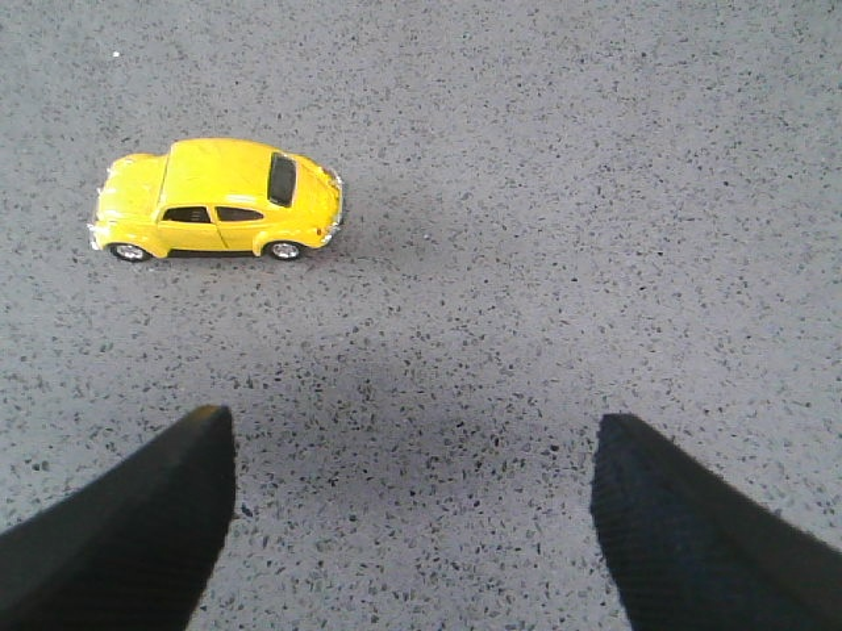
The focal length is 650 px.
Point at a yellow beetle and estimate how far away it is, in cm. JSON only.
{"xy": [220, 193], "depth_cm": 26.4}
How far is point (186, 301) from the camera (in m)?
0.285
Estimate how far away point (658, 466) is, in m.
0.094
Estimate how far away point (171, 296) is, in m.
0.286
